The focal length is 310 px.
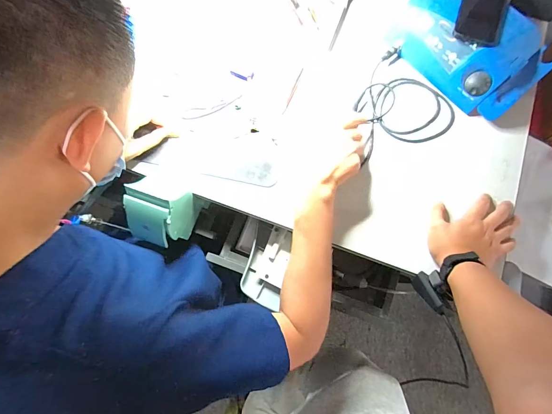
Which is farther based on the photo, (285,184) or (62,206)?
(285,184)

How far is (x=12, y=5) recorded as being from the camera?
186 mm

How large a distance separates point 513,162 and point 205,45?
0.643 m

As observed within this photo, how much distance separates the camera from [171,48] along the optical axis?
0.608 meters

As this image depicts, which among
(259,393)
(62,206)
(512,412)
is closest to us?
(512,412)

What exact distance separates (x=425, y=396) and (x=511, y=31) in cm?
138.7

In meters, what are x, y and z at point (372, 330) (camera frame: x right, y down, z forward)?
(0.425, 0.537, 1.351)

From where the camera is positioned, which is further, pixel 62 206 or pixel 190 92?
pixel 190 92

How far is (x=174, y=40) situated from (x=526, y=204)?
0.818 meters

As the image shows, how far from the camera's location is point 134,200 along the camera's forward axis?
0.492 metres

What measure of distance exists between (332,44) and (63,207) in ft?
1.851

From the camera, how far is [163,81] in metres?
0.603

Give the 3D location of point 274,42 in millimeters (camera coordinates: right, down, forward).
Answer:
(-3, -340, 622)

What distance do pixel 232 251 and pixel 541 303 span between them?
0.992 m

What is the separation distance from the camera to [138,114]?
1.896 feet

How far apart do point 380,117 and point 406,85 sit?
0.089 metres

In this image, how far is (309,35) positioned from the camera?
2.057 feet

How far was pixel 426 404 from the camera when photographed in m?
1.319

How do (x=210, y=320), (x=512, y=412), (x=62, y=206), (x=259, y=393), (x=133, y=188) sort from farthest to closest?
(x=259, y=393) → (x=133, y=188) → (x=210, y=320) → (x=62, y=206) → (x=512, y=412)

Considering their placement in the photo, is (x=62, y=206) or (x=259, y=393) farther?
(x=259, y=393)

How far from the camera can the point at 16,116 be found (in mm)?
213

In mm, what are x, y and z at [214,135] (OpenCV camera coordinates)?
(-115, -135, 579)

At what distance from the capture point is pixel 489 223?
1.633 ft
